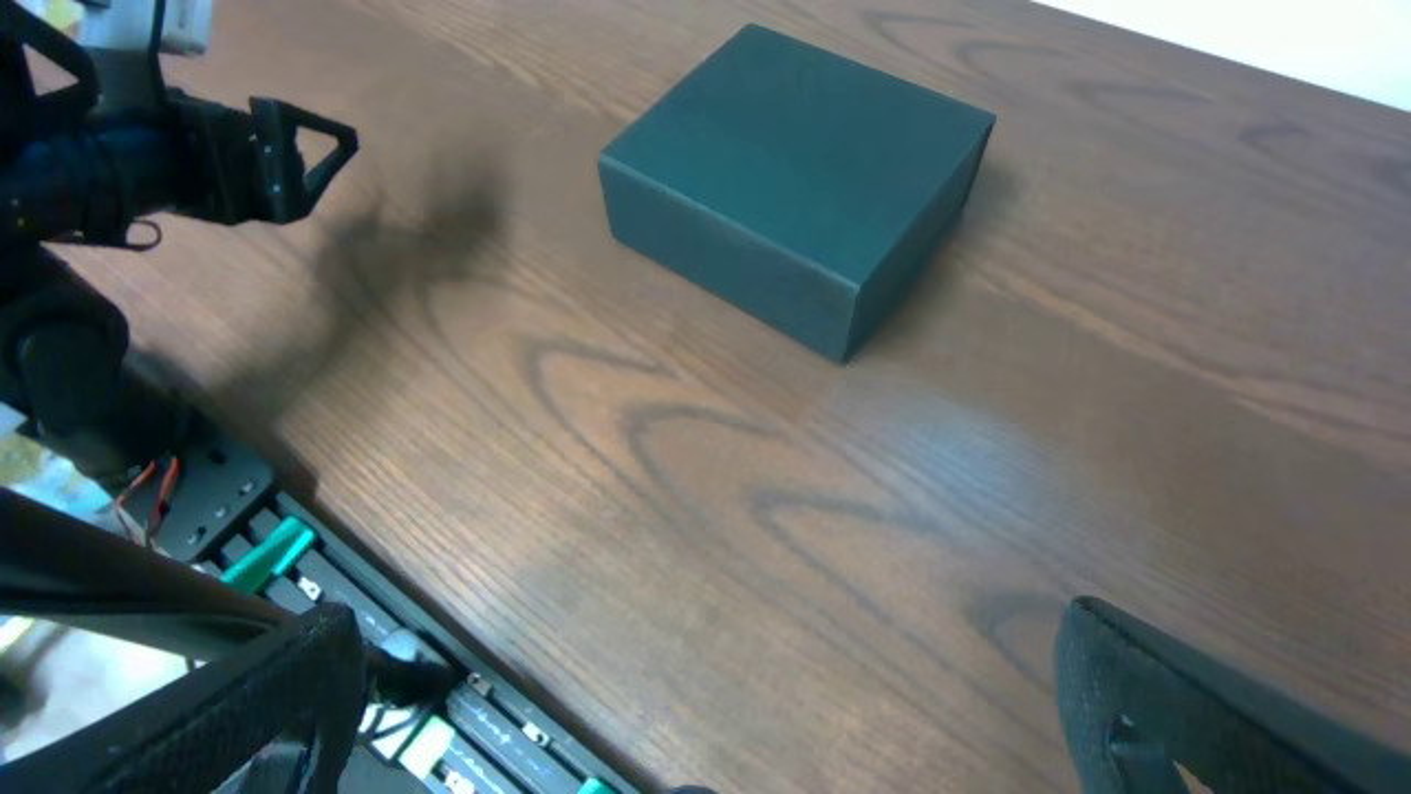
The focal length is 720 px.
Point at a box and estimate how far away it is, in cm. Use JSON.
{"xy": [785, 175], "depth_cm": 45.2}
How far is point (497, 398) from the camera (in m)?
0.480
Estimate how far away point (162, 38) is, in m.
0.363
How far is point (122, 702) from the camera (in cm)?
39.2
